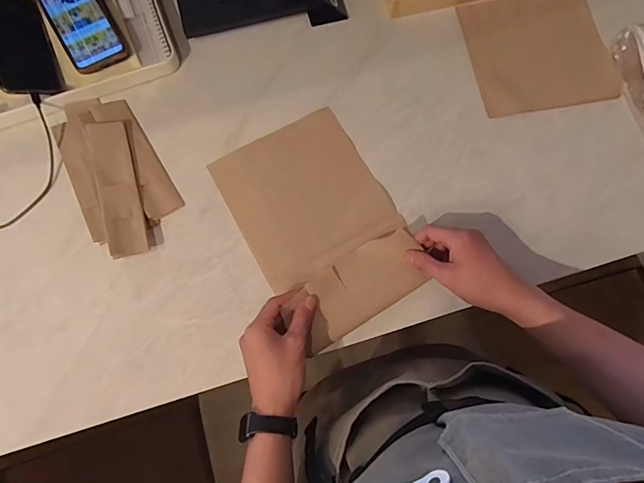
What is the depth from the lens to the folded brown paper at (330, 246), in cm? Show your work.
Edge pixels: (267, 134), (370, 319)
Real span across the view ≈ 28.8 cm
Apparent span = √((370 − 267)² + (319 − 134)²) = 212 px
Focal length ≈ 420 px
Distance = focal length × real span / apparent span = 420 × 28.8 / 212 = 57.1 cm
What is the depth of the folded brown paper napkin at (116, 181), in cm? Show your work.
Edge pixels: (103, 122), (130, 256)
Real span across the view ≈ 18.7 cm
Apparent span = √((130 − 103)² + (256 − 122)²) = 137 px
Distance = focal length × real span / apparent span = 420 × 18.7 / 137 = 57.3 cm
